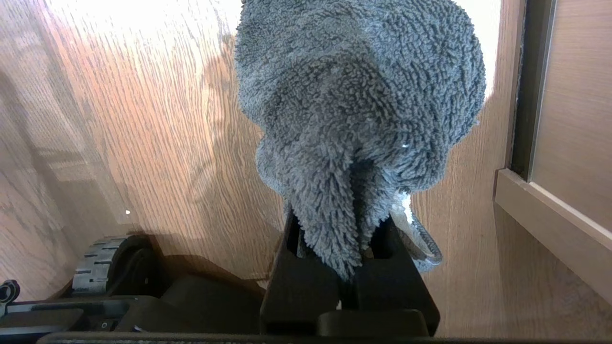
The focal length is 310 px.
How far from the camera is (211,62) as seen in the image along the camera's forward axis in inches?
17.16

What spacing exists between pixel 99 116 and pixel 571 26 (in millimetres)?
637

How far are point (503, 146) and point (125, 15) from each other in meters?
0.589

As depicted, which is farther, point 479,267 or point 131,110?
point 479,267

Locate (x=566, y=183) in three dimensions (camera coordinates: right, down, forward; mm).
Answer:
(339, 13, 402)

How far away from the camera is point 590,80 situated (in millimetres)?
347

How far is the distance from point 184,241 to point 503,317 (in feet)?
2.096

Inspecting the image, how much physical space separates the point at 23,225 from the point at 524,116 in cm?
84.8

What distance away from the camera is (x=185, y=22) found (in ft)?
1.360

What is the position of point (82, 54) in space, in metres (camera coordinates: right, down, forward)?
(-0.315, -0.167, 0.428)

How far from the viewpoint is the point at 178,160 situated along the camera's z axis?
492 millimetres

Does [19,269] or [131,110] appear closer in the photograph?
[131,110]

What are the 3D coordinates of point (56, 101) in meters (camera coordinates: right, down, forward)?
(-0.372, -0.107, 0.454)

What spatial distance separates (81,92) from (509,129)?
25.60 inches

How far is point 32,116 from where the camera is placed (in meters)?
0.463

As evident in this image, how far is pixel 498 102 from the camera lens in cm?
46.7

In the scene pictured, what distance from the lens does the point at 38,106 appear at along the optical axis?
1.500ft

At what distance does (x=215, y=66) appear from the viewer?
438 mm

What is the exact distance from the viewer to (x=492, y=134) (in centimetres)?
48.8

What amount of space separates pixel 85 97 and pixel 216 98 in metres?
0.194
